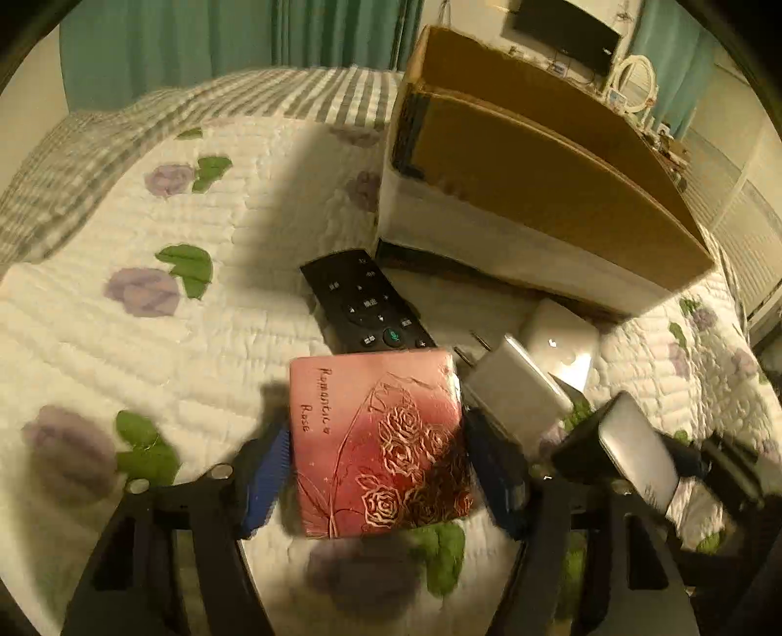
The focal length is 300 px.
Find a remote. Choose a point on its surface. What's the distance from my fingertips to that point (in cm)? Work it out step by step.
Where the fingertips would meet: at (380, 412), depth ≈ 13.1 cm
Remote: at (365, 310), depth ≈ 14.3 cm
Forward = object depth - fingertip depth = 14.3 - 13.1 = 1.2 cm
Right of the fingertips ≈ -0.7 cm
Down from the fingertips ≈ -4.6 cm
Total distance = sqrt(forward^2 + right^2 + down^2) = sqrt(1.2^2 + (-0.7)^2 + (-4.6)^2) = 4.8 cm
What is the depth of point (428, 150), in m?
0.091
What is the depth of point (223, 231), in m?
0.154
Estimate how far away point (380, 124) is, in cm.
22.9
